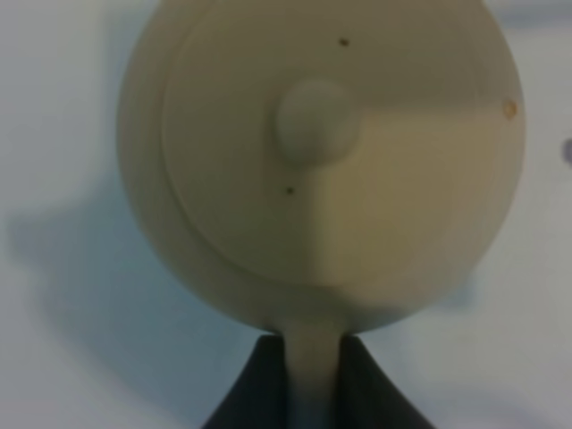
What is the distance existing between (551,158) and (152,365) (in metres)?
0.181

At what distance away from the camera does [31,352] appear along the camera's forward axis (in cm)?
26.5

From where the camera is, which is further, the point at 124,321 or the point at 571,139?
the point at 124,321

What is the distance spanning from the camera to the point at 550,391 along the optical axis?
19.4cm

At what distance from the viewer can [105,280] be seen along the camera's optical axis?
24.4 centimetres

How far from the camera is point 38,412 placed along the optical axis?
0.884ft

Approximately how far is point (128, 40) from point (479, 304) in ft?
0.562

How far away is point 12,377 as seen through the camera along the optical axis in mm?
270

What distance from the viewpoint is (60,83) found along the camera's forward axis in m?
0.237

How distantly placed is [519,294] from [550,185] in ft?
0.129

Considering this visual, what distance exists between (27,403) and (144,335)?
8.1cm

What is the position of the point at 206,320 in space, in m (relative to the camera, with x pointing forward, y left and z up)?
(0.231, 0.033, -0.046)

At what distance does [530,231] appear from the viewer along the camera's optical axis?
0.189 m

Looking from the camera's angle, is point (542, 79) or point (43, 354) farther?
point (43, 354)

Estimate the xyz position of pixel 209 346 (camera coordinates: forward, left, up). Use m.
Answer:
(0.232, 0.032, -0.057)

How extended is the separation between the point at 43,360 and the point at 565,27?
0.260m

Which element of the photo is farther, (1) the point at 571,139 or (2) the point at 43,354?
(2) the point at 43,354

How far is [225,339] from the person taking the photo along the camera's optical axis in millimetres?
229

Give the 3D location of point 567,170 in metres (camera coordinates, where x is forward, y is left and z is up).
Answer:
(0.184, -0.094, 0.014)

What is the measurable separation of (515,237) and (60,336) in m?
0.203

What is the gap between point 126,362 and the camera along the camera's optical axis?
24.7 centimetres
